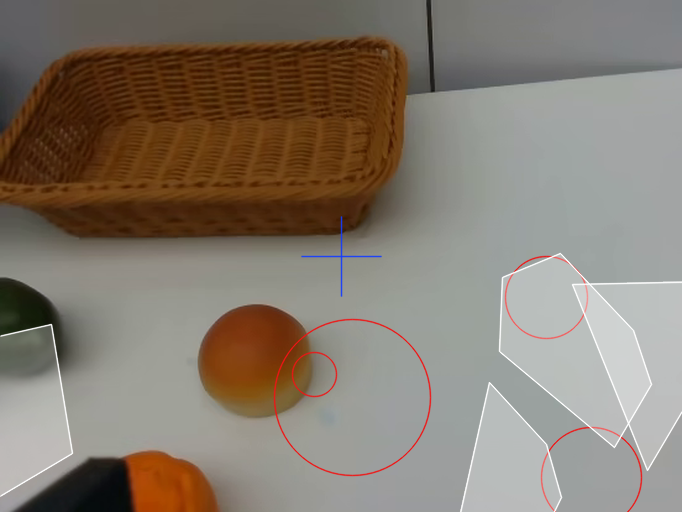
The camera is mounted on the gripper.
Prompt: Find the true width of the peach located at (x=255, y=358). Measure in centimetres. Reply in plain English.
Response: Roughly 6.5 centimetres.

